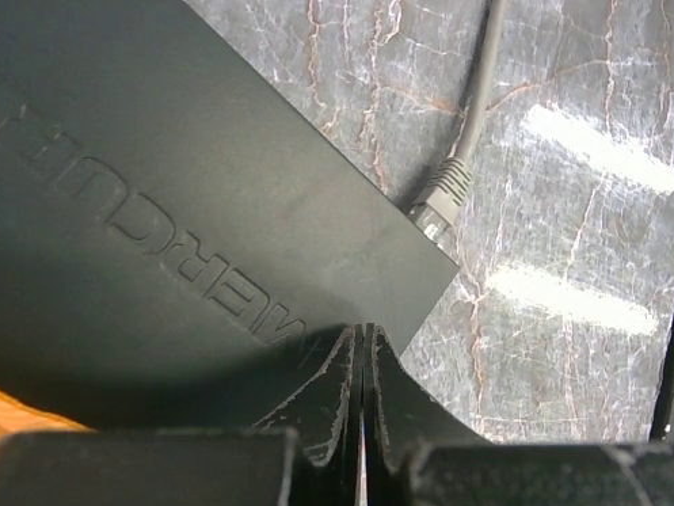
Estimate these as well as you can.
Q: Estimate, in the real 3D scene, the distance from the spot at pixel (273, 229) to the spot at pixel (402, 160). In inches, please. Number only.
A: 2.6
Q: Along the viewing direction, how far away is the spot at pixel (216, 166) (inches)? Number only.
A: 5.5
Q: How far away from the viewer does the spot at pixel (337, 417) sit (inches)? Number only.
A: 3.4
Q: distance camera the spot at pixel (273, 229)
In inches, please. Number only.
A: 5.7
